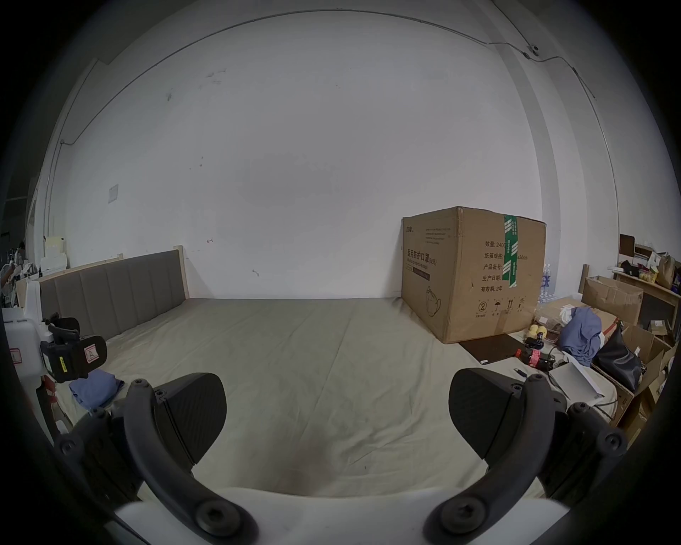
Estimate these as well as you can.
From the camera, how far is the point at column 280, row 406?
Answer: about 40.1 centimetres
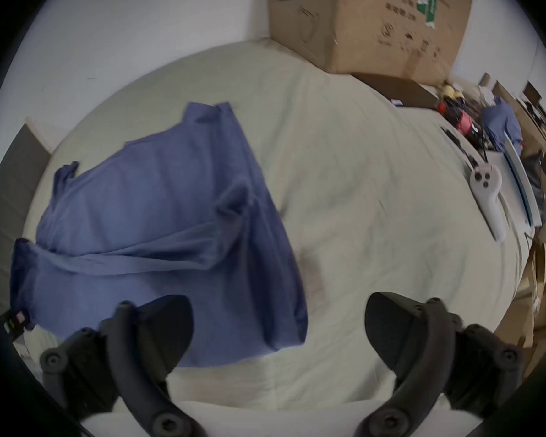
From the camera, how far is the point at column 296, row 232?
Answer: about 16.2 centimetres
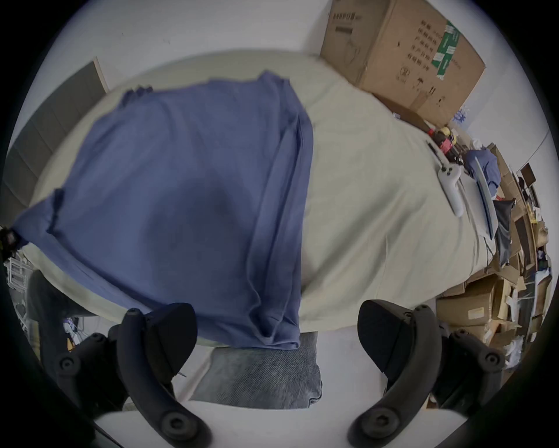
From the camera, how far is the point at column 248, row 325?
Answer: about 12.5 centimetres
